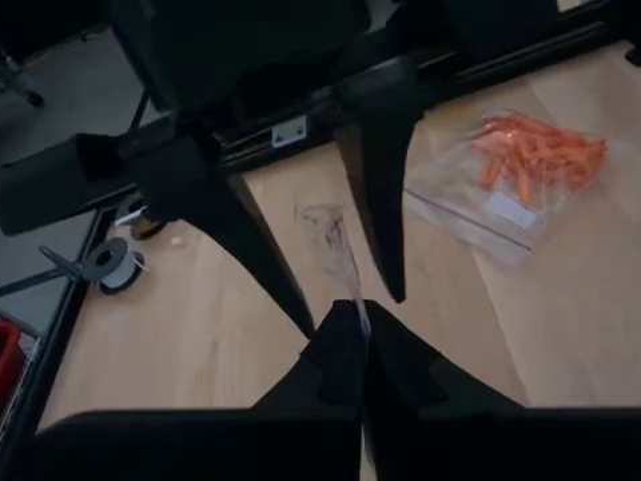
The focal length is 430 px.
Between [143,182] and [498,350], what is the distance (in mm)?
290

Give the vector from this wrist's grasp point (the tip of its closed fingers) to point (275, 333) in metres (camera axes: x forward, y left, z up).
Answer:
(0.306, 0.054, -0.069)

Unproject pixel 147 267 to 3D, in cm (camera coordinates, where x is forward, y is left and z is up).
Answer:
(55.2, 22.1, -3.5)

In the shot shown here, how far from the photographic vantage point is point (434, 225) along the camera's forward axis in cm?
42.4

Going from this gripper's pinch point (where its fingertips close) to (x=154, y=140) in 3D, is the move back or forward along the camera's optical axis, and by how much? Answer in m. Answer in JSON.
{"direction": "forward", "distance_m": 0.026}

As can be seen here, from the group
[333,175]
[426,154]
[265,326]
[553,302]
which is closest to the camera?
[553,302]

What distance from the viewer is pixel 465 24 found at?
12.7 centimetres

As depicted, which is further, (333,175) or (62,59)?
(62,59)

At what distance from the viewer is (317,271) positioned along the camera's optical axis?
1.456 feet

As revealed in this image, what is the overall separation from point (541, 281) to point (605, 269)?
0.047 m

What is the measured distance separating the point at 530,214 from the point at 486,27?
28.3cm

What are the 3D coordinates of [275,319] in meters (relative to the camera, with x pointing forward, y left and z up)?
(0.425, 0.044, -0.078)

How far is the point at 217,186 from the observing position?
0.449ft

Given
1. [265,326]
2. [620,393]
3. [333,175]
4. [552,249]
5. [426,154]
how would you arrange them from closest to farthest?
[620,393] → [552,249] → [265,326] → [426,154] → [333,175]

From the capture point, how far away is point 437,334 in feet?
1.160

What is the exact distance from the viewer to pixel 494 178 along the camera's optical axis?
41.8 cm

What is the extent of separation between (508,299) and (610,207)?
12.4cm

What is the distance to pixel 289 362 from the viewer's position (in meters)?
0.390

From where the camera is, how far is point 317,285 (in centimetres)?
43.2

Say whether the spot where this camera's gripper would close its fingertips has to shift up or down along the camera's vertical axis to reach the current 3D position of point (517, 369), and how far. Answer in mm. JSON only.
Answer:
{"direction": "down", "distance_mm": 75}

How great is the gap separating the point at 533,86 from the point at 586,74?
0.055m

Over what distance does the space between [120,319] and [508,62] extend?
551mm

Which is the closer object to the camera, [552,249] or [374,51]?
[374,51]

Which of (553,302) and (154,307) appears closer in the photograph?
(553,302)

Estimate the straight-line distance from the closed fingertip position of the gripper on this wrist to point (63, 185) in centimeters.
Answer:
9.8

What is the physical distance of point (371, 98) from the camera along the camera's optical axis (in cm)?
14.0

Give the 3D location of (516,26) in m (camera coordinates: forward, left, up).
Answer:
(0.130, -0.059, 0.065)
